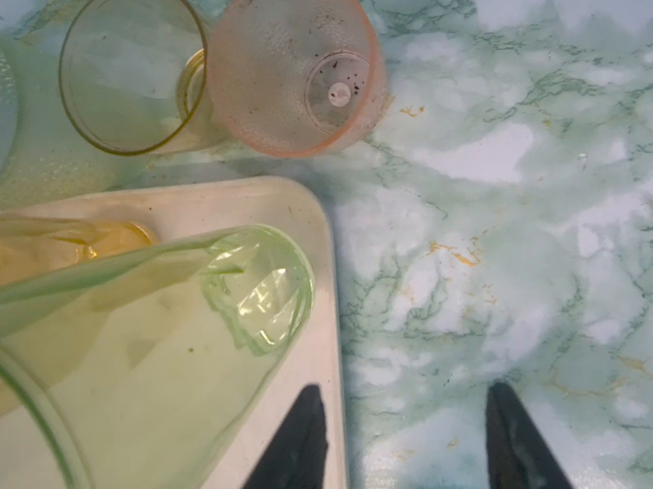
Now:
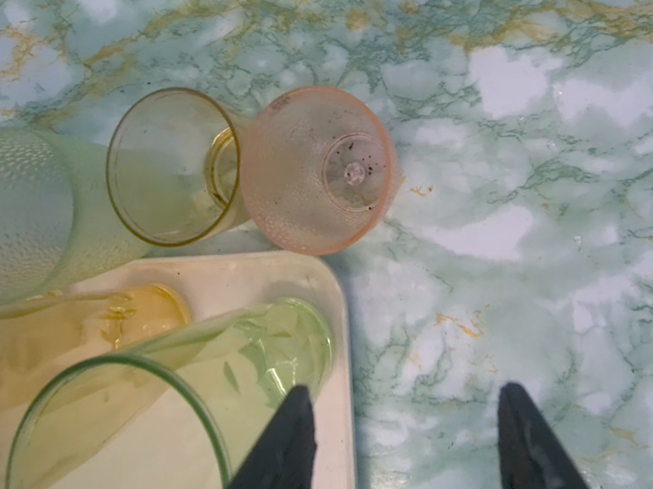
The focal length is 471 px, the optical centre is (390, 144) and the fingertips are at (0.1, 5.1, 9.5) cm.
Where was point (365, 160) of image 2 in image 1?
[350, 80]
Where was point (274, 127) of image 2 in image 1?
[246, 25]
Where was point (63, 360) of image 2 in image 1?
[7, 276]
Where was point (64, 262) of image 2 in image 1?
[9, 170]
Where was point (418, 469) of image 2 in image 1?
[411, 408]
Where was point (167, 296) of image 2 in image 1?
[138, 231]
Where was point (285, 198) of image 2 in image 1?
[261, 110]
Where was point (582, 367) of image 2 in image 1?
[588, 294]
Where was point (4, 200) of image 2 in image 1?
out of view
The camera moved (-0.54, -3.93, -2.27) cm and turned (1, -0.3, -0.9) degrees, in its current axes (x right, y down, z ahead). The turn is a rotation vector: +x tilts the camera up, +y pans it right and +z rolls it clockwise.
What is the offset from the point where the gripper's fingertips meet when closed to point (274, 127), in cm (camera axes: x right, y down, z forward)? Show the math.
Same point in image 1: (246, 25)
Lens distortion: small
Corrected for the turn = (246, 25) rotated by (-1, 0.3, 0.9) degrees = (251, 32)
Parallax in y = 32 - 127 = -95 px
Pixels from centre = 32 - 144 = -112 px
Depth = (focal length * move down - pixels from centre * move ahead) / parallax = (471 * (-3.93) - (-112) * (-2.27)) / (-95) = (-1851.03 - 254.24) / (-95) = -2105.27 / (-95) = 22.2 cm
Right of the camera = (x - centre x) * depth / focal length = (274 - 390) * 22.2 / 471 = -5.5 cm
Down from the camera = (y - centre y) * depth / focal length = (127 - 144) * 22.2 / 471 = -0.8 cm
From the fingertips = (right, down, depth) - fingertips = (-5.5, -0.8, 22.2) - (0.1, 5.1, 9.5) = (-5.6, -5.9, 12.7) cm
Would the fingertips close on that exact spot? no
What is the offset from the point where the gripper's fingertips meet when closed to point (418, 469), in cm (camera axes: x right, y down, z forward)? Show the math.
Same point in image 1: (411, 408)
Lens distortion: small, but non-square pixels can throw off triangulation
Depth: about 27.4 cm
Right of the camera: about 1.6 cm
Down from the camera: about 17.7 cm
From the fingertips = (right, down, depth) - fingertips = (1.6, 17.7, 27.4) - (0.1, 5.1, 9.5) = (1.5, 12.6, 17.9) cm
Would the fingertips close on that exact spot? no
